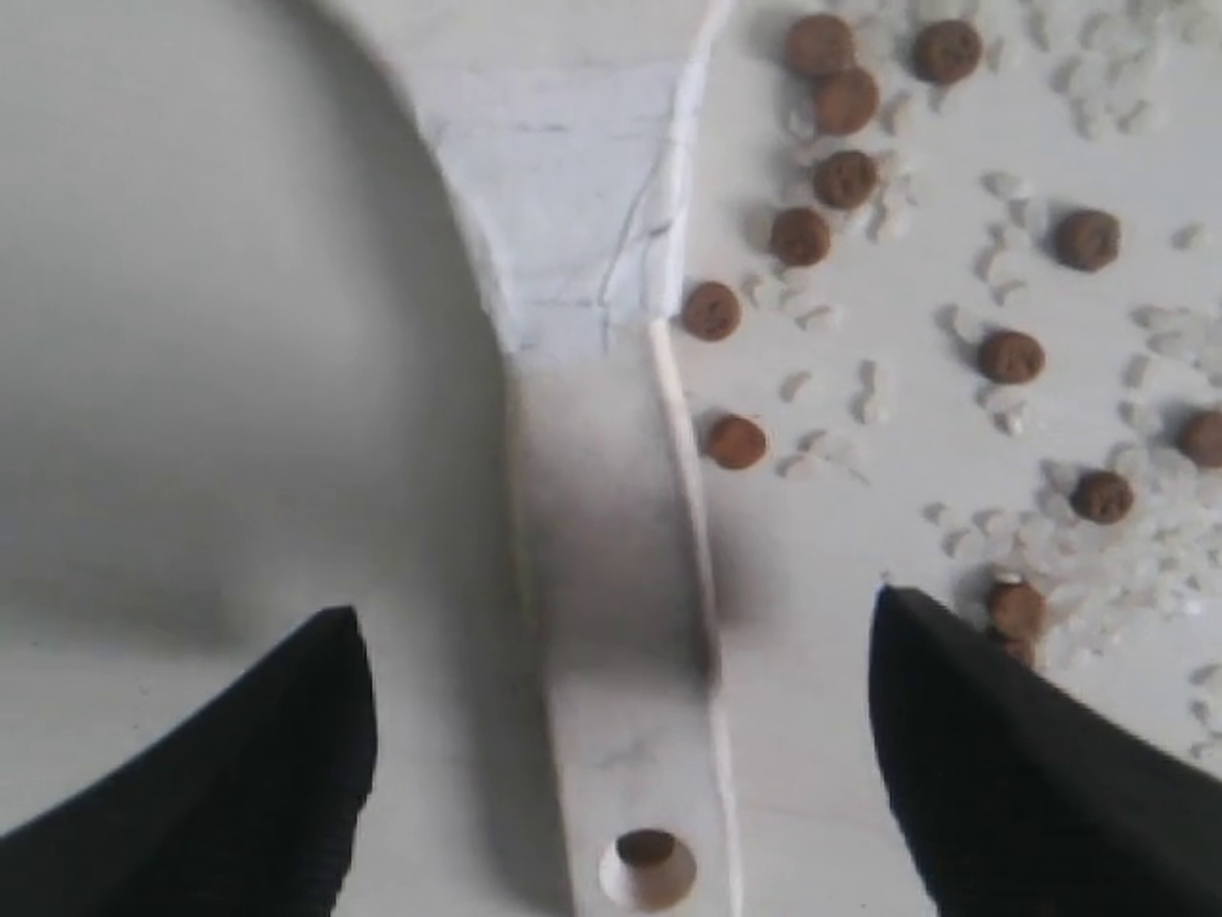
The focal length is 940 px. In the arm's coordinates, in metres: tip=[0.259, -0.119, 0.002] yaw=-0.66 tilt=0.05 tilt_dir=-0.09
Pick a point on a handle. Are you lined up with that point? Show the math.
Handle: pixel (610, 516)
Going straight down, the gripper lands at: (618, 649)
Error right in the picture ≈ -0.001 m
Error up in the picture ≈ 0.019 m
Picture right, in the arm's axes = (cos(yaw), sin(yaw)) = (cos(-0.66), sin(-0.66)) = (0.790, -0.613)
Picture up, in the arm's axes = (-sin(yaw), cos(yaw)) = (0.613, 0.790)
Move = error right × picture right + error up × picture up = -0.001 × (0.790, -0.613) + 0.019 × (0.613, 0.790) = (0.011, 0.016) m
Goal = tip + move = (0.259, -0.119) + (0.011, 0.016) = (0.270, -0.103) m
Distance to move = √(0.011² + 0.016²) = 0.019 m
Lined up (within 0.02 m)? 0.019 < 0.02, so yes
